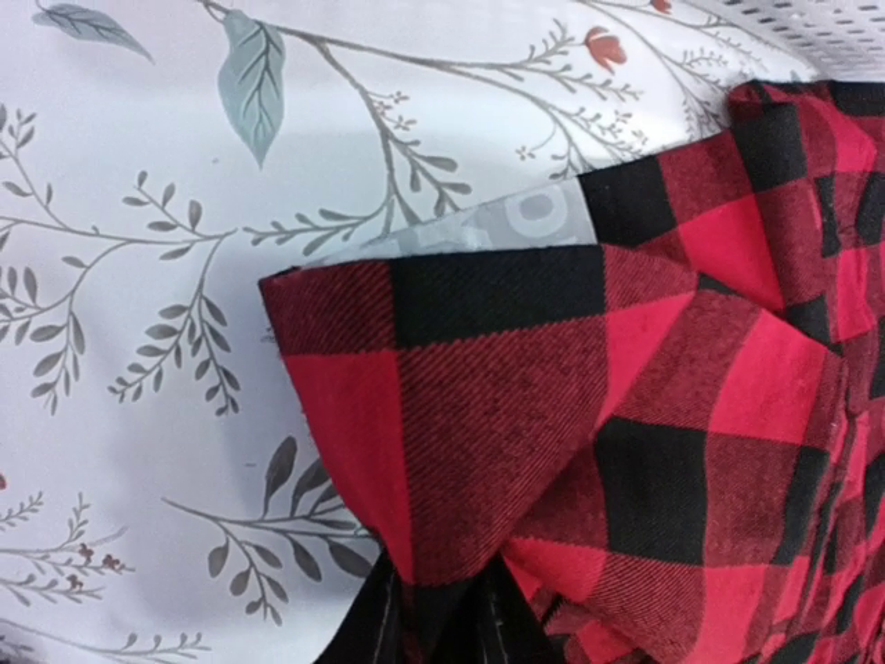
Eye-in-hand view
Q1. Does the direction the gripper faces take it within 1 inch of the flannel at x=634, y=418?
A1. no

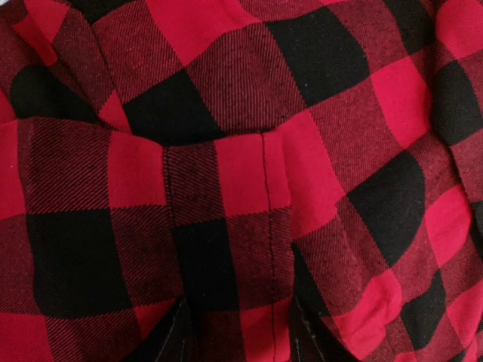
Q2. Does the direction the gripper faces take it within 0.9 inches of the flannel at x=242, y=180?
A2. no

